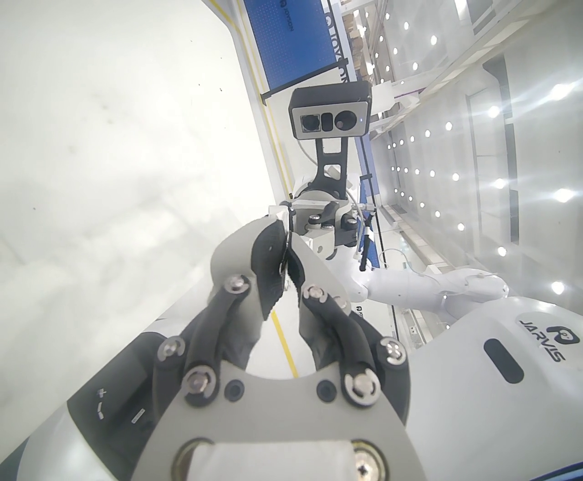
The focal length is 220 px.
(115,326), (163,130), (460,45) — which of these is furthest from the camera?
(460,45)

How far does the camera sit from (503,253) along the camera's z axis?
3.791m

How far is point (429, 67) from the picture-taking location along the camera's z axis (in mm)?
4192

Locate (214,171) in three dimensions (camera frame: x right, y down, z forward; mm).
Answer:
(-141, -143, 448)

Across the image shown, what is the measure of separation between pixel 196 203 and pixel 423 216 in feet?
23.847

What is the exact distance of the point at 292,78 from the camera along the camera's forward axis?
2.758 m

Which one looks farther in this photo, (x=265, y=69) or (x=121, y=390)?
(x=265, y=69)

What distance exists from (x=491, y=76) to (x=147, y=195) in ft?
16.569

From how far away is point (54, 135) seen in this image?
0.189m

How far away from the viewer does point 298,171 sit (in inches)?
126.87

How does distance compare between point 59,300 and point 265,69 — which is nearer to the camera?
point 59,300

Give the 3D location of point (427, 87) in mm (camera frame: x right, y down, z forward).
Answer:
(3105, -3287, 4452)

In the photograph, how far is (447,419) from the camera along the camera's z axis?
0.260 meters

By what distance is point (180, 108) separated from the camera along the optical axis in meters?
0.374

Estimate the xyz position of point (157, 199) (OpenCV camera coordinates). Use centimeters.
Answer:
(-17.5, -5.7, 29.9)

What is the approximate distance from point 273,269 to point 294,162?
3295mm

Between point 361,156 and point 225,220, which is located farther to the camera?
point 361,156

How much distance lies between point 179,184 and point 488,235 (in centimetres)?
565.8

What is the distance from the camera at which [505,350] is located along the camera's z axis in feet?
0.866

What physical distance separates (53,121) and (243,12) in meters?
3.729

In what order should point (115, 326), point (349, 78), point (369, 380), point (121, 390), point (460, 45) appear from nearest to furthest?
1. point (369, 380)
2. point (115, 326)
3. point (121, 390)
4. point (349, 78)
5. point (460, 45)

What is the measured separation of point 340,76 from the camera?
260.9cm

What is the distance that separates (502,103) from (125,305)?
4.980 meters
